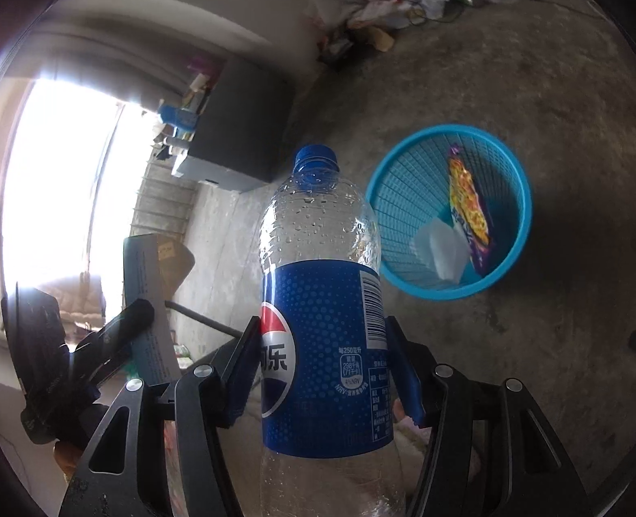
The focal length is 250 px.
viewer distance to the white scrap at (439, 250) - 0.408 metres
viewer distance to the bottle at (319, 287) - 0.097 metres
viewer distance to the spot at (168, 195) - 1.982 metres
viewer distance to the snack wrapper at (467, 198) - 0.323 metres
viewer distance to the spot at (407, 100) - 0.589 metres
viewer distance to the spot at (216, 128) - 0.844 metres
